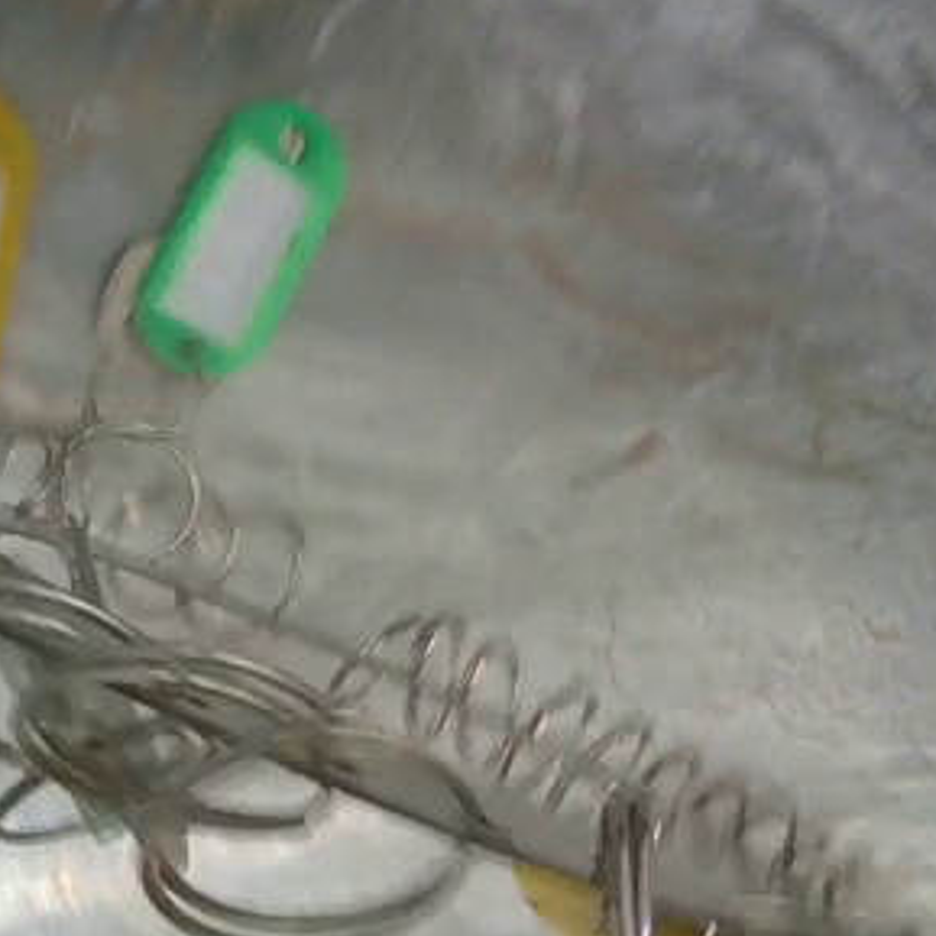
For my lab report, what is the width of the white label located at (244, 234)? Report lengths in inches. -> about 0.6 in
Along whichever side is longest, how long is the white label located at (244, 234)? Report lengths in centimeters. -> about 3.1 cm
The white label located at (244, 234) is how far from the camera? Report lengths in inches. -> about 8.5 in
